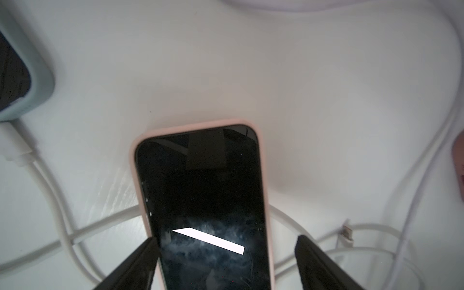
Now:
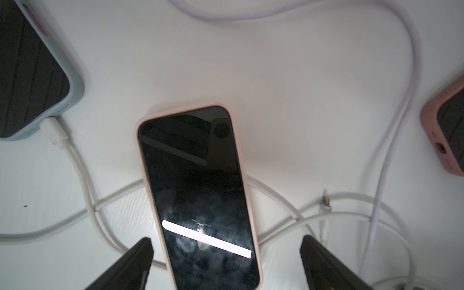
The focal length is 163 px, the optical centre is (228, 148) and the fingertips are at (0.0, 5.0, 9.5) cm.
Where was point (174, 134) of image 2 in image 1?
[180, 156]
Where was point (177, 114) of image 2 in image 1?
[190, 131]
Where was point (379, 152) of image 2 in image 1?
[409, 180]
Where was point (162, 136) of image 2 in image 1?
[165, 159]
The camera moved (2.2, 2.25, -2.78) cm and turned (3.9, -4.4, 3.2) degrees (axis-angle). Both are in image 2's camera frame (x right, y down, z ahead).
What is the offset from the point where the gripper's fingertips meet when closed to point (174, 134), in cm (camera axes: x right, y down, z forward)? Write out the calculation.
Match in image 1: (180, 156)
Lens distortion: small
With the camera's turn undone = (180, 156) rotated by (-3.9, 4.4, -3.2) degrees = (194, 169)
Disparity in y = 169 − 134 = 35 px
Pixels from centre = 169 − 148 = 21 px
Depth = (focal length × move down − pixels from centre × move ahead) ÷ disparity = (163 × 2.25 − 21 × (-2.78)) ÷ 35 = (366.75 − (-58.38)) ÷ 35 = 425.13 ÷ 35 = 12.1 cm
Right of the camera = (x − centre x) × depth ÷ focal length = (174 − 228) × 12.1 ÷ 163 = -4.0 cm
Down from the camera = (y − centre y) × depth ÷ focal length = (134 − 148) × 12.1 ÷ 163 = -1.0 cm
Offset = (right, down, depth) − fingertips = (-4.0, -1.0, 12.1) − (0.0, 5.0, 9.5) = (-4.0, -6.0, 2.6) cm
Would closing now pinch that exact spot? no
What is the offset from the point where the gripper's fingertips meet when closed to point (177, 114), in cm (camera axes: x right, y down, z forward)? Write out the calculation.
Match in image 1: (190, 131)
Lens distortion: small
With the camera's turn undone = (190, 131) rotated by (-3.9, 4.4, -3.2) degrees = (203, 144)
Disparity in y = 144 − 114 = 30 px
Pixels from centre = 144 − 148 = -4 px
Depth = (focal length × move down − pixels from centre × move ahead) ÷ disparity = (163 × 2.25 − (-4) × (-2.78)) ÷ 30 = (366.75 − 11.12) ÷ 30 = 355.63 ÷ 30 = 11.9 cm
Right of the camera = (x − centre x) × depth ÷ focal length = (177 − 228) × 11.9 ÷ 163 = -3.7 cm
Down from the camera = (y − centre y) × depth ÷ focal length = (114 − 148) × 11.9 ÷ 163 = -2.5 cm
Offset = (right, down, depth) − fingertips = (-3.7, -2.5, 11.9) − (0.0, 5.0, 9.5) = (-3.7, -7.5, 2.4) cm
Would closing now pinch that exact spot? no
